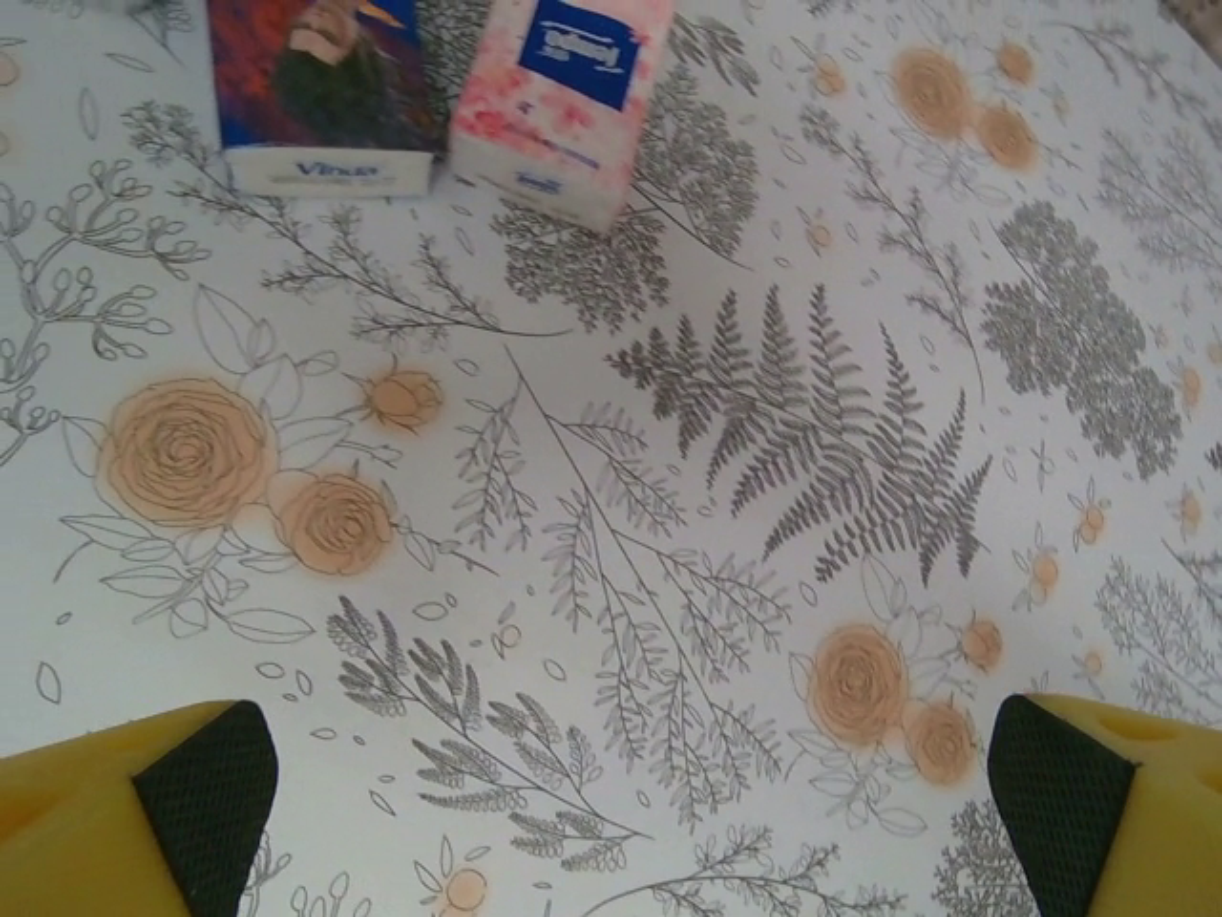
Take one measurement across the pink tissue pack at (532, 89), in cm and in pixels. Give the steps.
Actual size ≈ 5.1 cm
Edges: (469, 74), (643, 118)
Size in pixels = √((643 - 469)² + (118 - 74)²) = 179 px
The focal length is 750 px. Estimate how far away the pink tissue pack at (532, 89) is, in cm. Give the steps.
Distance from the camera = focal length · actual size / size in pixels = 750 · 5.1 / 179 = 21.4 cm
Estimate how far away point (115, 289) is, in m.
0.189
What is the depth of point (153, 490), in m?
0.186
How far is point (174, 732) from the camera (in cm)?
8.0
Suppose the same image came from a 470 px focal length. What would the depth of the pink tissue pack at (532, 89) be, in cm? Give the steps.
Distance from the camera = focal length · actual size / size in pixels = 470 · 5.1 / 179 = 13.4 cm
